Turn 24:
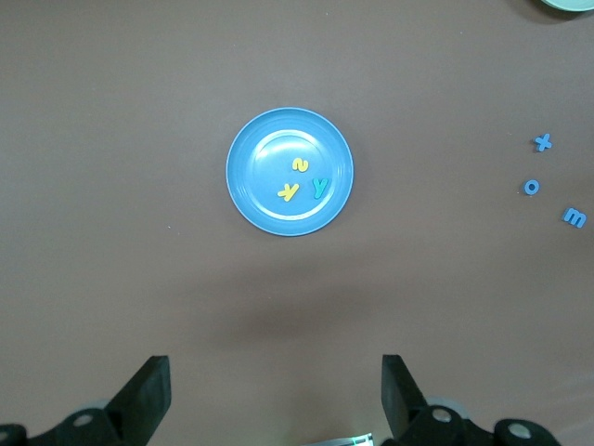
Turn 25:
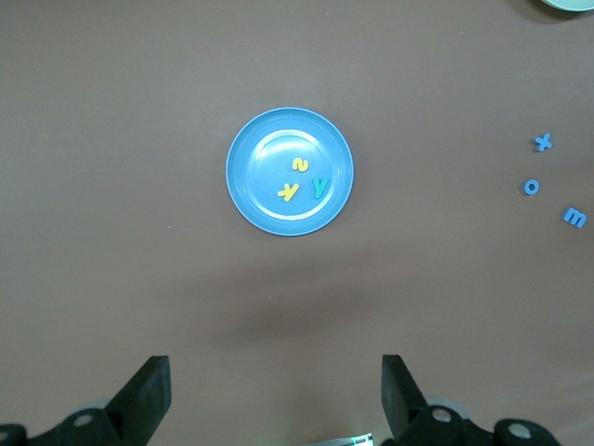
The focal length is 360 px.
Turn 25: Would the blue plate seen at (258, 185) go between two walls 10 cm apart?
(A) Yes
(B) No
B
